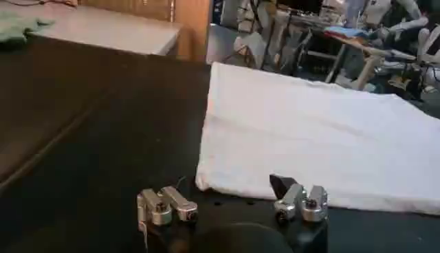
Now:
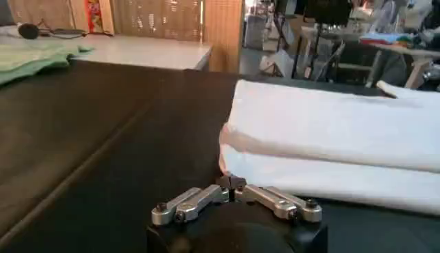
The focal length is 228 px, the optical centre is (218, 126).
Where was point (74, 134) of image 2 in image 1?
[36, 118]
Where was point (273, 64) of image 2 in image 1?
[246, 46]
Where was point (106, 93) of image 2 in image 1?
[67, 77]
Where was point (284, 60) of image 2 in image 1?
[257, 43]
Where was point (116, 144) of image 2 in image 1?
[76, 129]
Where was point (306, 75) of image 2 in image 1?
[275, 61]
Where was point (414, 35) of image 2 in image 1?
[373, 31]
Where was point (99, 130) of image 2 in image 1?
[60, 114]
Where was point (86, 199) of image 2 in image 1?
[48, 175]
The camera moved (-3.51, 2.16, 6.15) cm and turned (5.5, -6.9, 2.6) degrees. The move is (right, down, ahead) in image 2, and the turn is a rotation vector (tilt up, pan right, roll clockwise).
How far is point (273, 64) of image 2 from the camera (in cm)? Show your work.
In image 1: (246, 46)
Lens distortion: small
Corrected for the turn = (246, 46) rotated by (-5.5, 6.9, -2.6) degrees = (270, 67)
Parallax in x = 270 - 273 = -3 px, too small to triangulate
Depth by eye ≈ 336.8 cm
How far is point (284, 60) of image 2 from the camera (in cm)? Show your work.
In image 1: (257, 43)
Lens distortion: small
Corrected for the turn = (257, 43) rotated by (-5.5, 6.9, -2.6) degrees = (281, 63)
Parallax in x = 281 - 284 = -3 px, too small to triangulate
Depth by eye ≈ 345.4 cm
